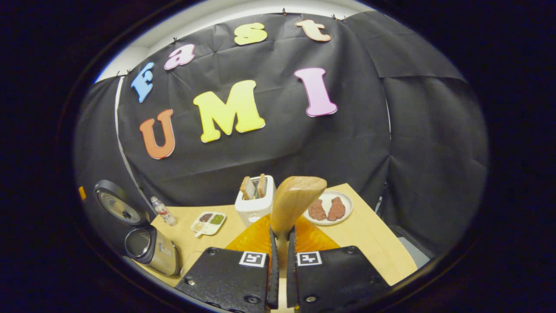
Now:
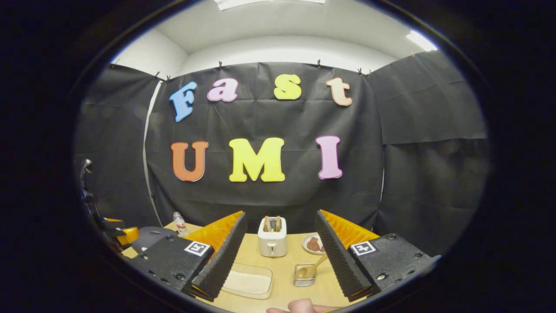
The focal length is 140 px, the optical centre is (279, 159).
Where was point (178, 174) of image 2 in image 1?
[152, 154]
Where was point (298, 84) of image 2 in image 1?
[262, 29]
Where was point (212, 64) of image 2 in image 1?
[168, 42]
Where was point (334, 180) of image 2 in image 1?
[329, 118]
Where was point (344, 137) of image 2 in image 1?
[330, 69]
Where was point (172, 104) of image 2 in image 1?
[134, 89]
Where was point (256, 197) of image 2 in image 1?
[236, 155]
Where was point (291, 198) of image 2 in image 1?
[278, 147]
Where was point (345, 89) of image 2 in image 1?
[319, 28]
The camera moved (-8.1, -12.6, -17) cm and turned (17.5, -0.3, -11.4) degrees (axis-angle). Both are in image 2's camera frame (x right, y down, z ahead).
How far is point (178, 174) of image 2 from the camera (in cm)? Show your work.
Match in image 1: (152, 154)
Lens distortion: too large to triangulate
Estimated depth ~ 78.7 cm
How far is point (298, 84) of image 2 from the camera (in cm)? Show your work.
Match in image 1: (262, 29)
Lens distortion: too large to triangulate
Estimated depth ~ 92.2 cm
